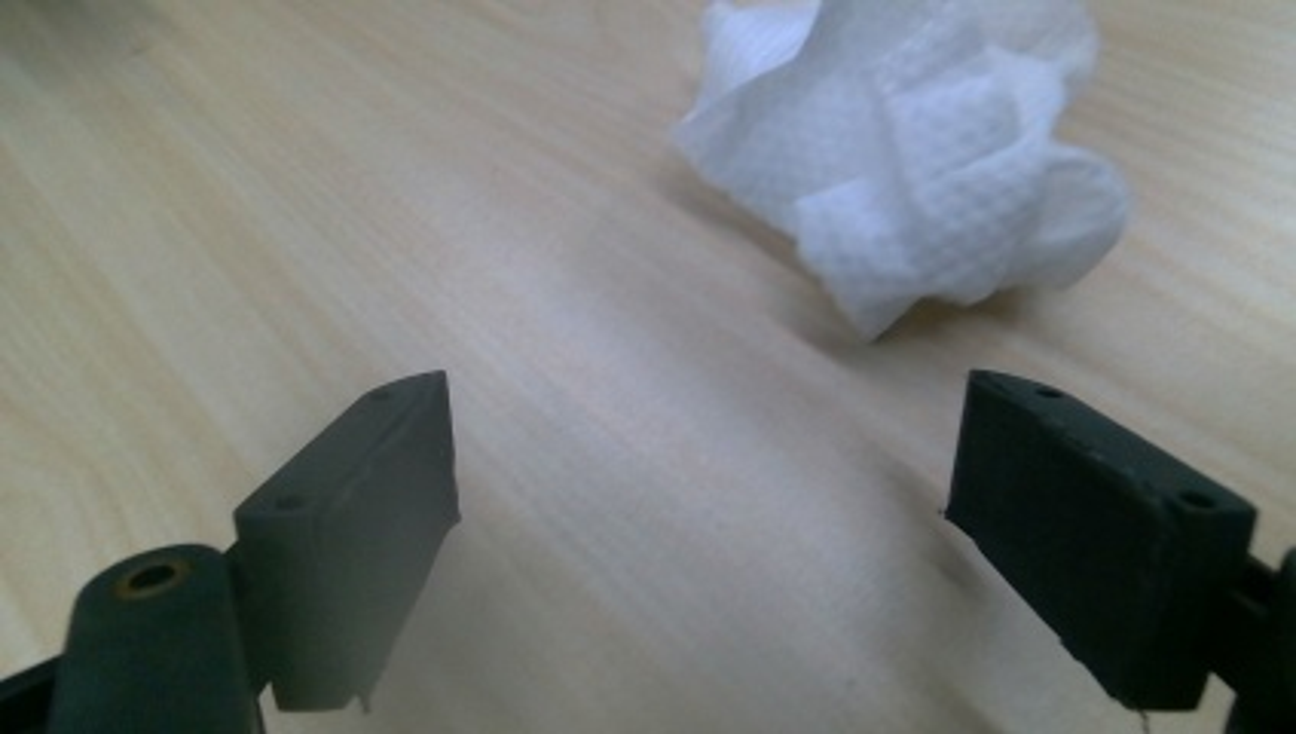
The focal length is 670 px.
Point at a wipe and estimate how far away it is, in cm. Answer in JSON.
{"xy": [869, 120], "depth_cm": 11.7}
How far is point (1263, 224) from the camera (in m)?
0.14
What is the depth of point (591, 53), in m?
0.17
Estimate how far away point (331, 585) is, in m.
0.06
